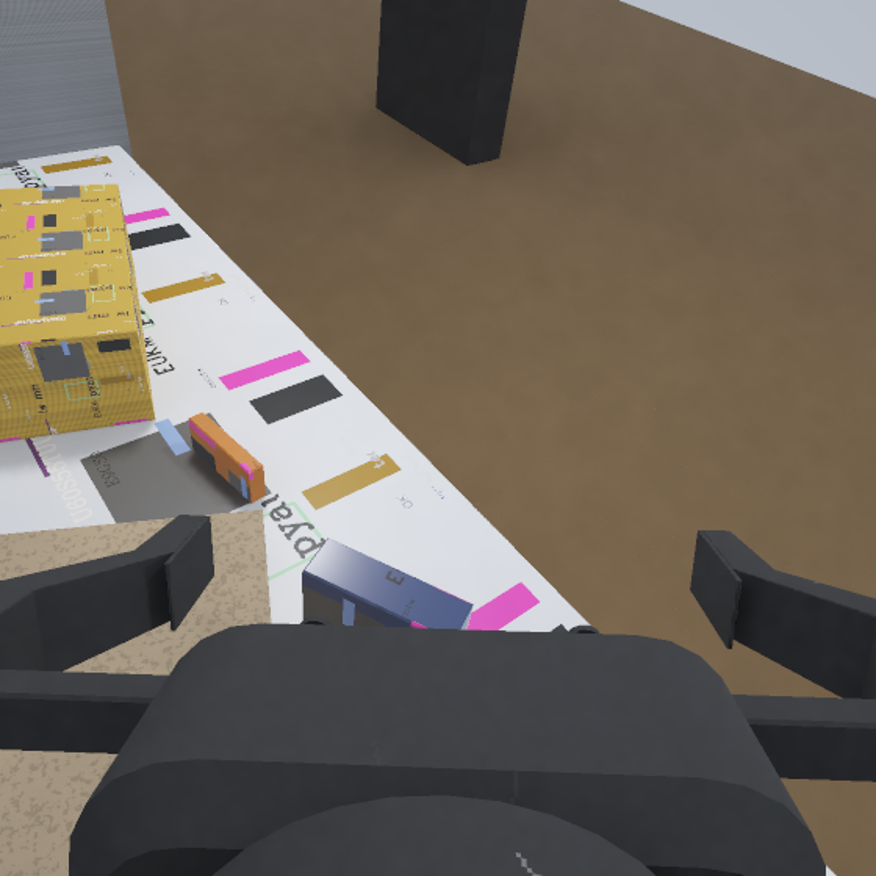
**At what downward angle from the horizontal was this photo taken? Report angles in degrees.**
43

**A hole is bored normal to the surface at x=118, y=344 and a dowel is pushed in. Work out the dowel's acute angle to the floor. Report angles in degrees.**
0

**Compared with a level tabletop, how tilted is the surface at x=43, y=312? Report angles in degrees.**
0

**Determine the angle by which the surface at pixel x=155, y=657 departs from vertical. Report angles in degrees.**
90

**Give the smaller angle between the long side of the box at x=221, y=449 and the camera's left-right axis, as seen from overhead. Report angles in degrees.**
43

